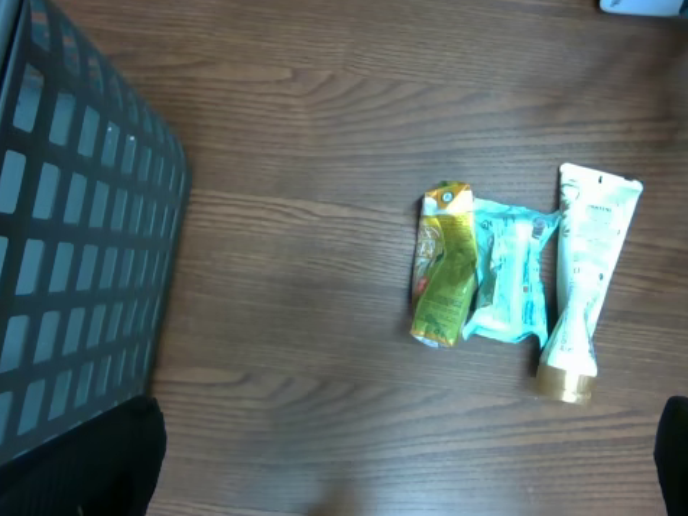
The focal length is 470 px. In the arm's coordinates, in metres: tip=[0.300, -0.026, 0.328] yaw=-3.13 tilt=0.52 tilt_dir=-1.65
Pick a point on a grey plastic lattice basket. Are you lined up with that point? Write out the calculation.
Grey plastic lattice basket: pixel (64, 177)
Where the gripper would land: (381, 317)
Error right in the image ≈ -0.160 m
Error up in the image ≈ 0.081 m
Image right, in the arm's axes = (cos(yaw), sin(yaw)) = (cos(-3.13), sin(-3.13)) = (-1.000, -0.012)
Image up, in the arm's axes = (-sin(yaw), cos(yaw)) = (0.012, -1.000)
Move = error right × image right + error up × image up = -0.160 × (-1.000, -0.012) + 0.081 × (0.012, -1.000) = (0.161, -0.079) m
Goal = tip + move = (0.300, -0.026) + (0.161, -0.079) = (0.461, -0.105) m
Length of the move = √(0.161² + (-0.079)²) = 0.179 m
Lined up (within 0.02 m)? 0.179 ≥ 0.02, so no
